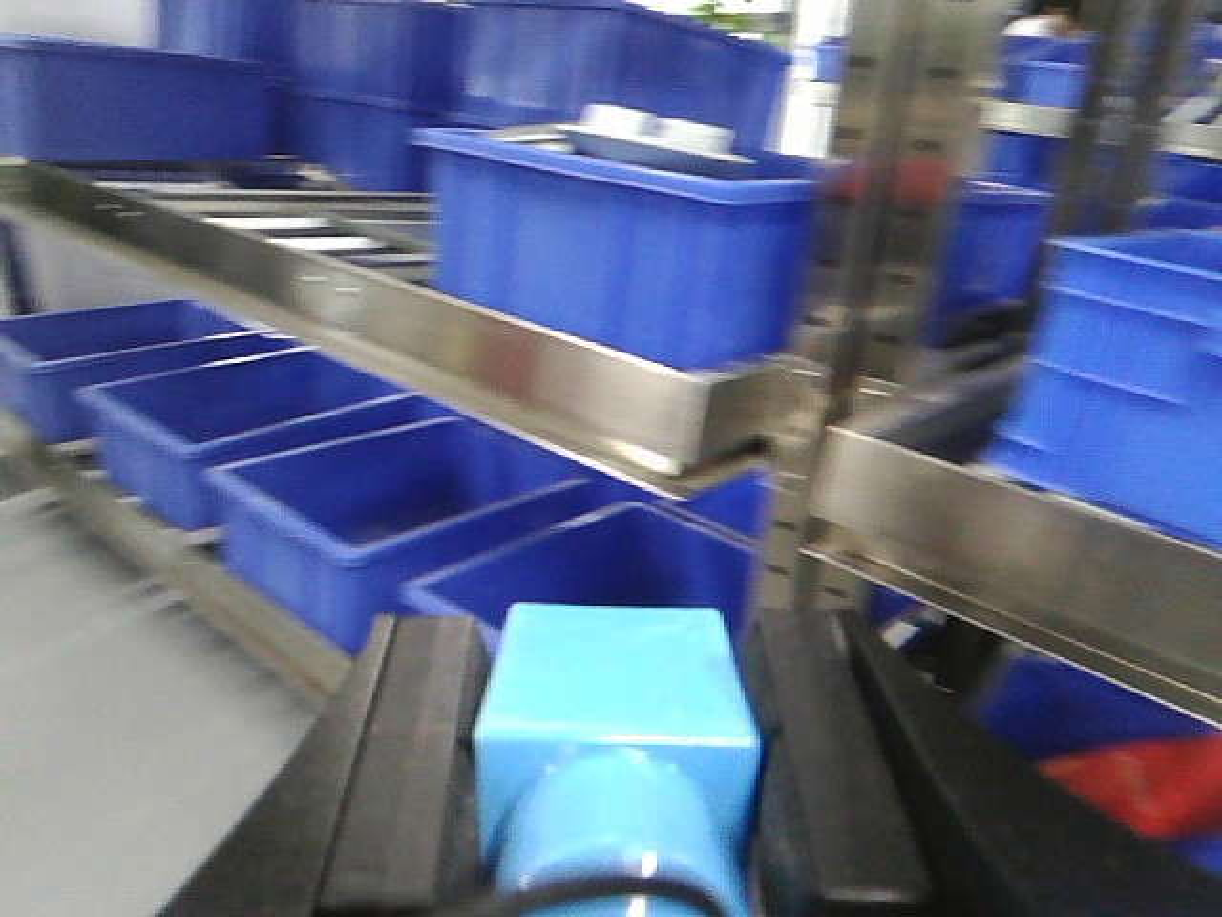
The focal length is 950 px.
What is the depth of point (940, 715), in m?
0.094
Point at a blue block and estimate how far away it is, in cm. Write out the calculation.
Position in the image: (617, 740)
Edges: (475, 743), (759, 765)
Span in pixels = sqrt((759 - 475)^2 + (765 - 743)^2) = 285 px
Real span ≈ 2.9 cm
Depth = focal length * real span / span in pixels = 950 * 2.9 / 285 = 9.7 cm
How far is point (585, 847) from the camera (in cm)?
8.4
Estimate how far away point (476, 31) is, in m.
1.129
